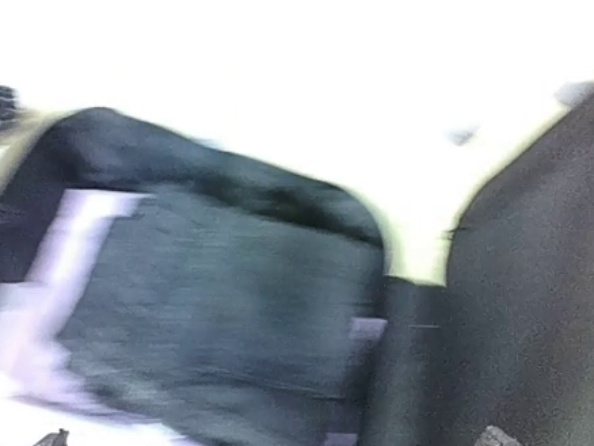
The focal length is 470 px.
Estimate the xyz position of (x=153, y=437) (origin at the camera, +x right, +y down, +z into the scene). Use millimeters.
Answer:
(-118, 180, 351)

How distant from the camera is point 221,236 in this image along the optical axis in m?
0.41

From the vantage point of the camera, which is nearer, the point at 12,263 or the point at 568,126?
the point at 568,126

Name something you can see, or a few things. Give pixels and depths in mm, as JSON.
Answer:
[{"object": "jeans", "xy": [227, 323], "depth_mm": 373}]

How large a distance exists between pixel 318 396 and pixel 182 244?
0.17 metres

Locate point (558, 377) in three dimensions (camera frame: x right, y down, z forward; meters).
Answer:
(0.150, 0.087, 0.230)

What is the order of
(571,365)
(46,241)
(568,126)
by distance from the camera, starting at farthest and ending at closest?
(46,241) → (568,126) → (571,365)

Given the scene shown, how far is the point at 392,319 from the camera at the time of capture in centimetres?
37.9

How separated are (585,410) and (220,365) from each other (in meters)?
0.26

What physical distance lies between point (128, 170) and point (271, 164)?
0.15m

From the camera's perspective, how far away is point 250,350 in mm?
366

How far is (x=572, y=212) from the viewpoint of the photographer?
270mm

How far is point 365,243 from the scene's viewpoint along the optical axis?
1.386ft

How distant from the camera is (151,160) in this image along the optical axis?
1.436 feet

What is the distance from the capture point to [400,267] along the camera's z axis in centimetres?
40.4

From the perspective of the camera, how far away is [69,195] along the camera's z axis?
0.44 m

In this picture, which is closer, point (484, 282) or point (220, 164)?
point (484, 282)

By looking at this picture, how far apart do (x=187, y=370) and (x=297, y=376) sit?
8.7 centimetres
